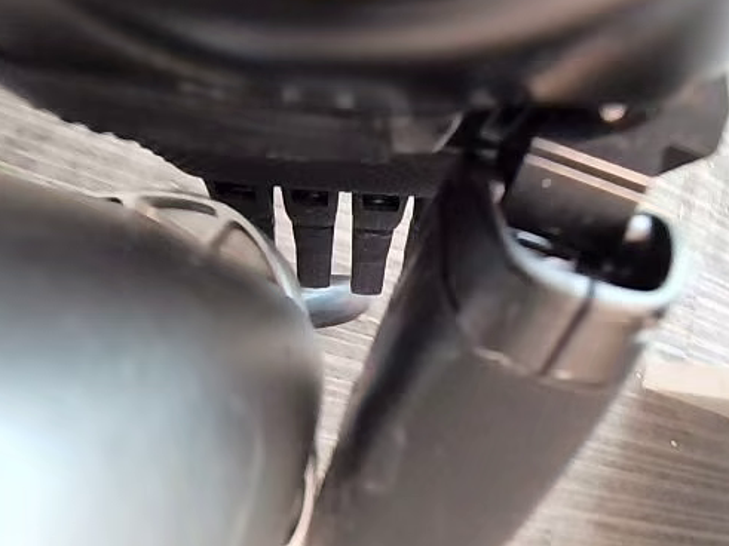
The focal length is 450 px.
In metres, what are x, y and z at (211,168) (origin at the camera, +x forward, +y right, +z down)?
(0.109, -0.036, -0.025)

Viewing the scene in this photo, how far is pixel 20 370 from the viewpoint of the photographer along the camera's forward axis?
0.227 ft

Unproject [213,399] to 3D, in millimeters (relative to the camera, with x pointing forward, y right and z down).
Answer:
(77, -26, 22)

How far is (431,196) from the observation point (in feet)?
0.349

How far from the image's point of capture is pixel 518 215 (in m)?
0.051

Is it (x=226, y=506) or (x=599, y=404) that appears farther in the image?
(x=226, y=506)

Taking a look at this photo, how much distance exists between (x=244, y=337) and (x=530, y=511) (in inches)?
2.32

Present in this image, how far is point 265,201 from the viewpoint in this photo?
0.473 ft

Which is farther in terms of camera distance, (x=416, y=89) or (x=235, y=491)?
(x=235, y=491)

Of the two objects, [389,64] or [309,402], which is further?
[309,402]

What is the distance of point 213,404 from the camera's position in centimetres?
7.7

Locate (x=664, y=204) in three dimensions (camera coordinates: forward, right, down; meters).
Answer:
(0.908, 0.614, -0.141)

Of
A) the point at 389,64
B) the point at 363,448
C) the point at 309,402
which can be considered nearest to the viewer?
the point at 389,64

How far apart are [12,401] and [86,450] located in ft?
0.041

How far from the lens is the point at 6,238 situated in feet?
0.258

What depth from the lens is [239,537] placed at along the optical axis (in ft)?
0.257

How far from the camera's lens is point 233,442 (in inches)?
3.06

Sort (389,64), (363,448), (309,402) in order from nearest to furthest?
1. (389,64)
2. (363,448)
3. (309,402)

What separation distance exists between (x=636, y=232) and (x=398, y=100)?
31 mm

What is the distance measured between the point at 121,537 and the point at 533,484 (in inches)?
2.36

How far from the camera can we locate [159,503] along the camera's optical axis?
7.0 centimetres

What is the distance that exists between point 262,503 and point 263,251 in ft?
0.298

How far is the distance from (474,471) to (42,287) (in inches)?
2.95
